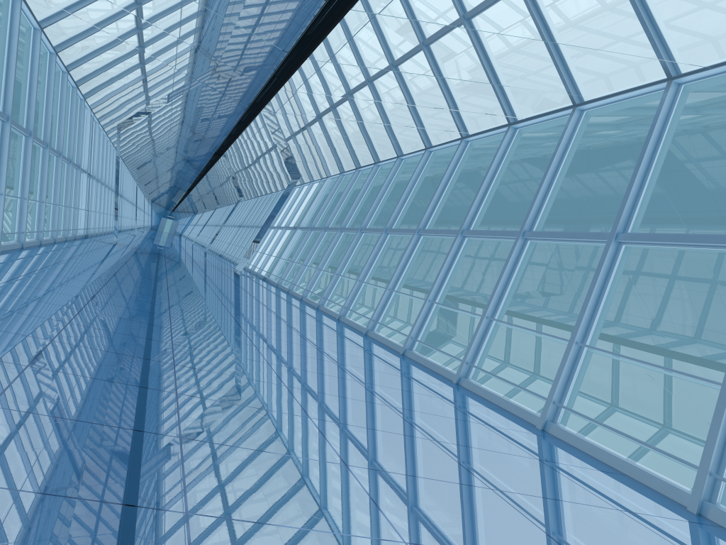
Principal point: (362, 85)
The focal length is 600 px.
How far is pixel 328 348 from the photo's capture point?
856 cm

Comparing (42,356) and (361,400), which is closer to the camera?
(42,356)

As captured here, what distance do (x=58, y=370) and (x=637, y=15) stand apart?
225 inches

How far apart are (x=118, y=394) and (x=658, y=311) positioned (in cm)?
4877

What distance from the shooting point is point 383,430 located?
4.71 meters

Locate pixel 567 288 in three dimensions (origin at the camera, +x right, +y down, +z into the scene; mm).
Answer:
(13804, 13701, 40511)

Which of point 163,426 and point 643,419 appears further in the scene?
point 643,419

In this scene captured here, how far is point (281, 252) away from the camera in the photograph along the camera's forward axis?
39.1 m

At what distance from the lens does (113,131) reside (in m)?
23.0

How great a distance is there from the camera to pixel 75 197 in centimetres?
1984

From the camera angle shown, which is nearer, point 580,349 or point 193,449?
point 193,449

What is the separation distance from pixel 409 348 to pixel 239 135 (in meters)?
6.90

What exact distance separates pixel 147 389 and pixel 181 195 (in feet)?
152

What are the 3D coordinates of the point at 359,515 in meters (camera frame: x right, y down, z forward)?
(-0.02, 2.10, 2.93)

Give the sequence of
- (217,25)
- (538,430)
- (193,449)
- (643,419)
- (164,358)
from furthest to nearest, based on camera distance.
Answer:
(643,419) → (217,25) → (538,430) → (164,358) → (193,449)

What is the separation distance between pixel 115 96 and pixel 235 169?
23.1ft

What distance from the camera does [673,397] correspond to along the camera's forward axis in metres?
43.1

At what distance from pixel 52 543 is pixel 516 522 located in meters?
2.50

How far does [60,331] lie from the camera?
5387 millimetres

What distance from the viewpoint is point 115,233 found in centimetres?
2278

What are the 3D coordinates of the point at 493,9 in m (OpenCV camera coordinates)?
(1.28, -0.74, 5.89)

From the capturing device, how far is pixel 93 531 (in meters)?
2.19

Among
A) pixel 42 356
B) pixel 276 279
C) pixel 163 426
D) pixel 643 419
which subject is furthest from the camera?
pixel 643 419
